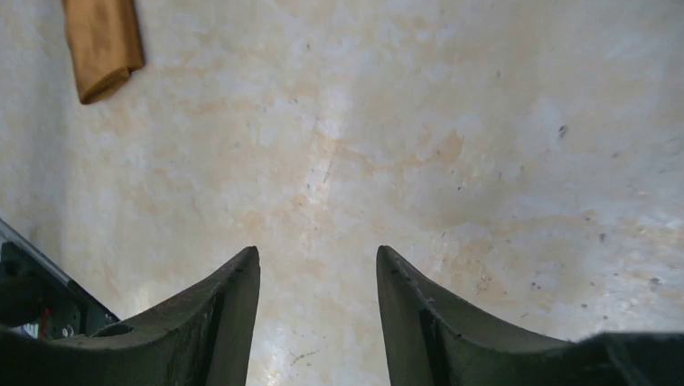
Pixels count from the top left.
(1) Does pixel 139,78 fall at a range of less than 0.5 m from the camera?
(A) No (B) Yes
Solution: B
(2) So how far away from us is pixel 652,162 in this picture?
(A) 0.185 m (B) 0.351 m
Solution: A
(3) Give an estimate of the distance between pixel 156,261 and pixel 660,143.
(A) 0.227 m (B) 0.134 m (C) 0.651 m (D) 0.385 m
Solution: D
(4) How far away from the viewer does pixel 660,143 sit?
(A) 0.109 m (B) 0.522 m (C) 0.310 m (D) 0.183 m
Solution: D
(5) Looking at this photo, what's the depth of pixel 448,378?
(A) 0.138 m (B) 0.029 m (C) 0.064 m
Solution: C
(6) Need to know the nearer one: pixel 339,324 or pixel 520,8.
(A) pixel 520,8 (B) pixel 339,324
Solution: A
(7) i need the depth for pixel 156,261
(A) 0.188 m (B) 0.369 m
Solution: B
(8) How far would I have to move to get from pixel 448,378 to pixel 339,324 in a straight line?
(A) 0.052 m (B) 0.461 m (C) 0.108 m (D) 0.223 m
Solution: D
